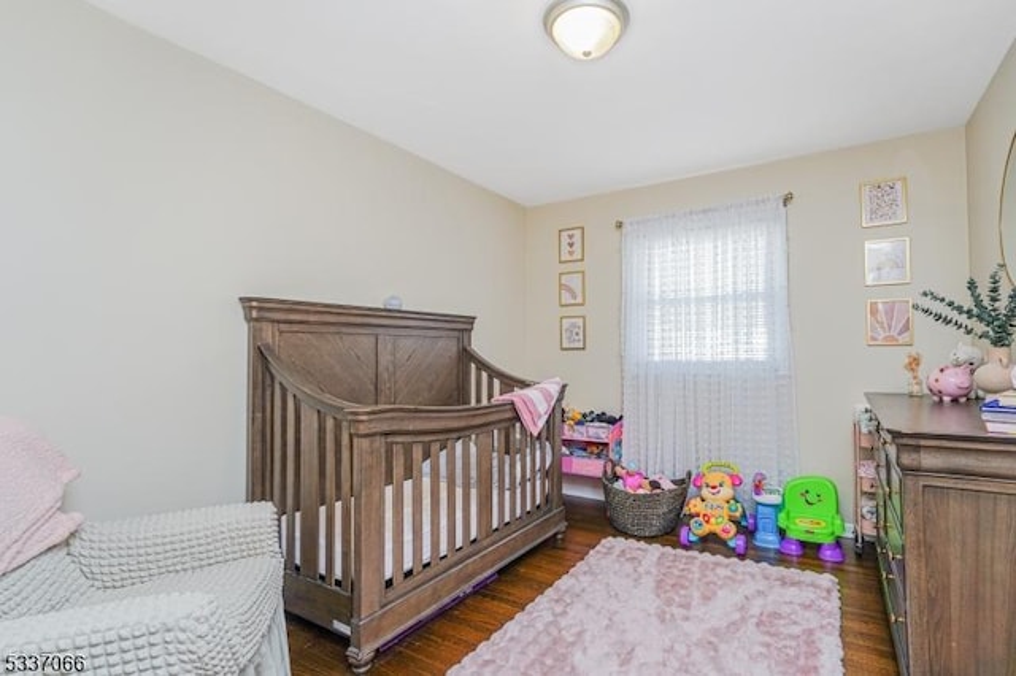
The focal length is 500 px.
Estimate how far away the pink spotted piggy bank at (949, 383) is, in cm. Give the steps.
Endpoints: (925, 383), (973, 383)
True span ~ 20.8 cm
Span in the image = 973 - 925 = 48 px
Depth = focal length * true span / span in the image = 500 * 20.8 / 48 = 216.7 cm
